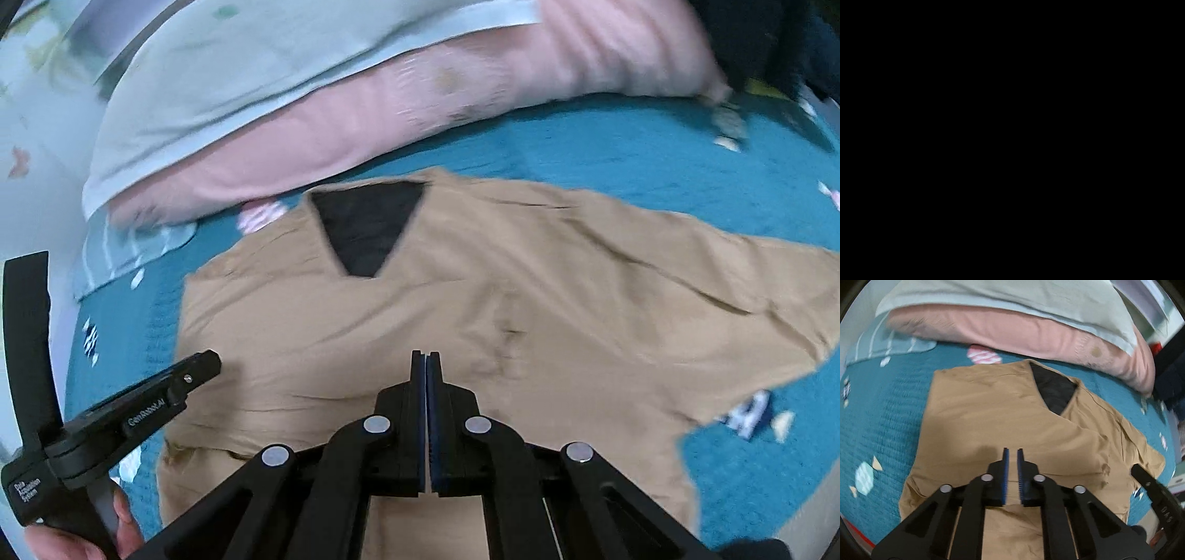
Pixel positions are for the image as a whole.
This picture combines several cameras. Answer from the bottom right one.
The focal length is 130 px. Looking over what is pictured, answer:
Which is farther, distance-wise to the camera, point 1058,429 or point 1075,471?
point 1058,429

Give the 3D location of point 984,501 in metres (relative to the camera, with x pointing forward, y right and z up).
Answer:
(0.060, -0.015, -0.044)

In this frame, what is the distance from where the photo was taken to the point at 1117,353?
0.824ft

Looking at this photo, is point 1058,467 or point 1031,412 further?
point 1031,412

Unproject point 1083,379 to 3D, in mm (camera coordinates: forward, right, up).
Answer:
(338, 210, 118)

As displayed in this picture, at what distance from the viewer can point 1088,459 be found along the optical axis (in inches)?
8.35

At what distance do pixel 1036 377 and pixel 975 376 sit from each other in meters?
0.123

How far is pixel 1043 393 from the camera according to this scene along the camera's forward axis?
0.858ft

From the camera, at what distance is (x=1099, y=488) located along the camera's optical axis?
0.192 metres

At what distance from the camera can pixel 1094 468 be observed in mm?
206

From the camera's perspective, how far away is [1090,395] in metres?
0.286

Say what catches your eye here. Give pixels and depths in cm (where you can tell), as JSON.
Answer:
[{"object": "tan shirt", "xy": [995, 413], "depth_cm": 21.5}, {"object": "pink pillow", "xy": [1012, 329], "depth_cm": 25.2}, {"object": "teal cover", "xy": [887, 418]}]

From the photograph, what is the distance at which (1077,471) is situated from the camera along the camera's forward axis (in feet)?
0.651

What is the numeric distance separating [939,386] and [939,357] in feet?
0.417

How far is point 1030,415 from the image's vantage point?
229 millimetres

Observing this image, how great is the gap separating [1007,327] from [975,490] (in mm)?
307

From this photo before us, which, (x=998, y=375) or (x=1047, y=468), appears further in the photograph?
(x=998, y=375)

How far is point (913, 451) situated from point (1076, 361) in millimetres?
420
